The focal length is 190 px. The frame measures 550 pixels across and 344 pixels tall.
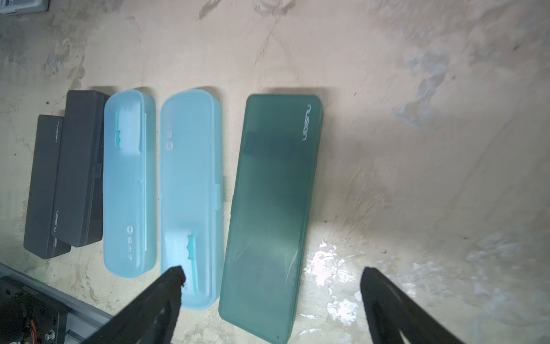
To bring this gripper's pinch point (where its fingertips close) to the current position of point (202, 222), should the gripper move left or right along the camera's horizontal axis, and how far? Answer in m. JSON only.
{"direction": "left", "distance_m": 0.074}

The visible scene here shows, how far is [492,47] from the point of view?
0.142m

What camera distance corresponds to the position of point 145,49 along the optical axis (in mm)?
263

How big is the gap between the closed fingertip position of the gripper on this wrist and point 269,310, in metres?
0.099

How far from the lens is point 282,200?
6.58 inches

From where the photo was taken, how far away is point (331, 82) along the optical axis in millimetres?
180

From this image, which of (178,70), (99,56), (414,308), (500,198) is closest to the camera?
(414,308)

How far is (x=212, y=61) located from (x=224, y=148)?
9.6 centimetres

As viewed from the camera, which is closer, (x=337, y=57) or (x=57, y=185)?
(x=337, y=57)

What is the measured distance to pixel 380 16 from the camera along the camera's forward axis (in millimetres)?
167

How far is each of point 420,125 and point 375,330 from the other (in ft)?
0.470

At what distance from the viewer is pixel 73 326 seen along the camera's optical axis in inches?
11.58

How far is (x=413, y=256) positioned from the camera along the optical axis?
0.153 m

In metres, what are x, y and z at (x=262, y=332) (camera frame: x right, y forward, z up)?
(-0.008, 0.172, -0.134)

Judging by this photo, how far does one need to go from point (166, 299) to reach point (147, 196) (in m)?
0.191

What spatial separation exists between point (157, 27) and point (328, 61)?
0.236 metres

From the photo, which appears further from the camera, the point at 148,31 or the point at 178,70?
the point at 148,31

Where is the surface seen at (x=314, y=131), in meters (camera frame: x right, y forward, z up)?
(0.036, 0.159, 0.031)

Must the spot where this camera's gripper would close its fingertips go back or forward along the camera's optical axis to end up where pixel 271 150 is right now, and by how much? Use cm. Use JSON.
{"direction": "forward", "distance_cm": 7.6}

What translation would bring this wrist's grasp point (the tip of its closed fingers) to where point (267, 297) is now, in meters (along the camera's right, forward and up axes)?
(-0.004, 0.076, -0.054)

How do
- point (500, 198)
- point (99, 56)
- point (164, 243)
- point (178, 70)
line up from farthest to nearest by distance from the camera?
point (99, 56), point (178, 70), point (164, 243), point (500, 198)

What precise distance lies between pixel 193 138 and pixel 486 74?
0.833 ft

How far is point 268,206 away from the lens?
171 mm

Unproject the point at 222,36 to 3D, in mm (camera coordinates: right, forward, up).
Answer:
(-56, 222, 144)

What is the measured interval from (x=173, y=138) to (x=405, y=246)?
0.245 meters

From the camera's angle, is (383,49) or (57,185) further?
(57,185)

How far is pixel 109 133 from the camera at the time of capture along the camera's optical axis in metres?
0.256
